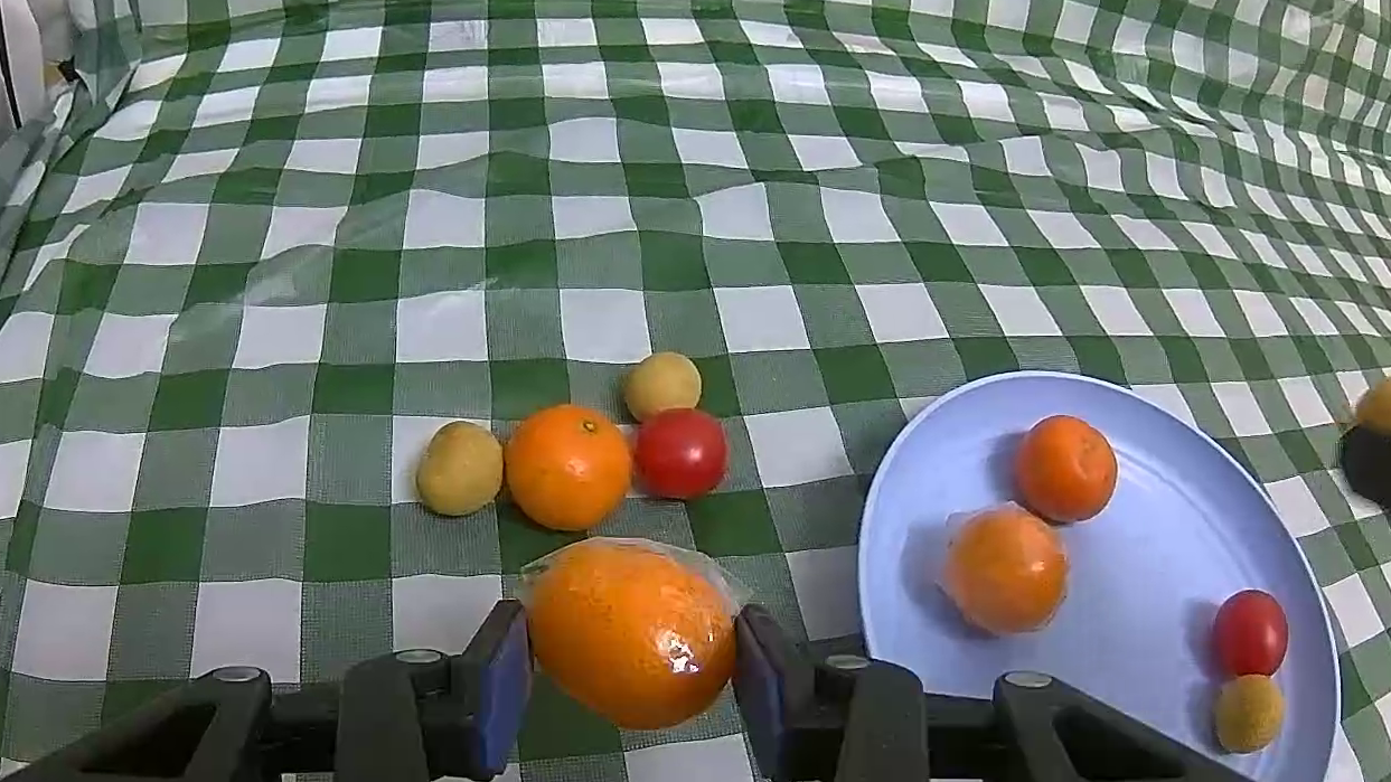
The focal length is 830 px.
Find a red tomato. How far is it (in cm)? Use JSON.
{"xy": [680, 449], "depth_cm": 25.5}
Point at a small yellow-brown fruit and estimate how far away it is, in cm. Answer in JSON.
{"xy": [463, 459], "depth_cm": 24.1}
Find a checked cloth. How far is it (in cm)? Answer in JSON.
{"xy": [861, 45], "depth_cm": 46.0}
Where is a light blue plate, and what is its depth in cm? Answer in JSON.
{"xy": [1191, 530], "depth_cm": 26.6}
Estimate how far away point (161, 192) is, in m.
0.311
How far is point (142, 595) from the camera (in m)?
0.211
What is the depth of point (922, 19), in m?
0.484
